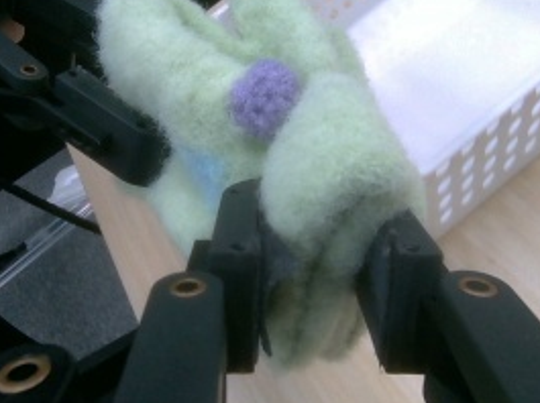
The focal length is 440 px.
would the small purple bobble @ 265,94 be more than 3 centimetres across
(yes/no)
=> no
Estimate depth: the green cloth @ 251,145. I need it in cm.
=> ~9.3 centimetres
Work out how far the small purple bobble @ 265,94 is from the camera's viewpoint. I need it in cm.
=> ~8.7 centimetres
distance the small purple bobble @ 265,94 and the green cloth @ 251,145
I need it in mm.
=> ~12 millimetres
